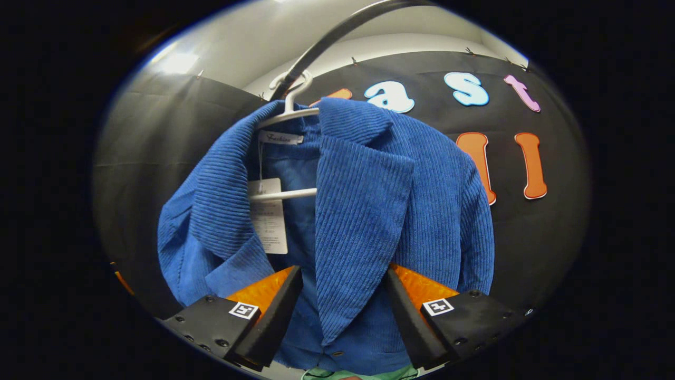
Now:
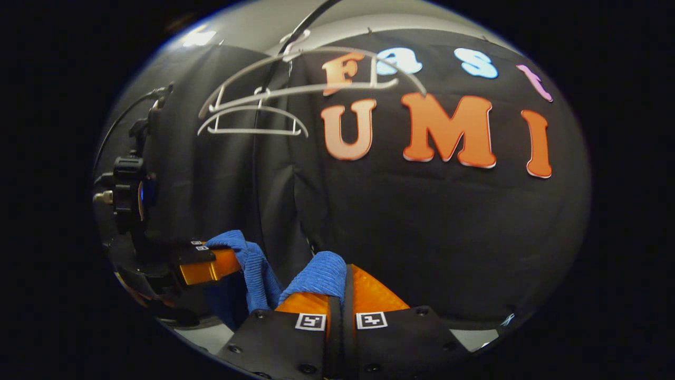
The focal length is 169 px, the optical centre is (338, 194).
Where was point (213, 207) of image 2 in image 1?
hidden
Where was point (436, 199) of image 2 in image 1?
hidden
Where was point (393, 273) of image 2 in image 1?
hidden
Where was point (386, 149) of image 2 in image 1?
hidden
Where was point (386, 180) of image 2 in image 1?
hidden
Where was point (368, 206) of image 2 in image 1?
hidden
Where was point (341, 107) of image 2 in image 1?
hidden
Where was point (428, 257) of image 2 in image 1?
hidden
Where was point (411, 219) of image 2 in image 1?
hidden
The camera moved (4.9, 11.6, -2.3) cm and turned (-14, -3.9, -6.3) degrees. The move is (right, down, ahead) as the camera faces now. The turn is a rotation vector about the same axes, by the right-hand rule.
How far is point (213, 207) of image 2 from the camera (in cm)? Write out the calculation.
Same point in image 1: hidden, so can't triangulate
Depth by eye ≈ 75.7 cm
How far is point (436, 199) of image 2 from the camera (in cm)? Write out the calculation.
Same point in image 1: hidden, so can't triangulate
Depth by eye ≈ 57.7 cm
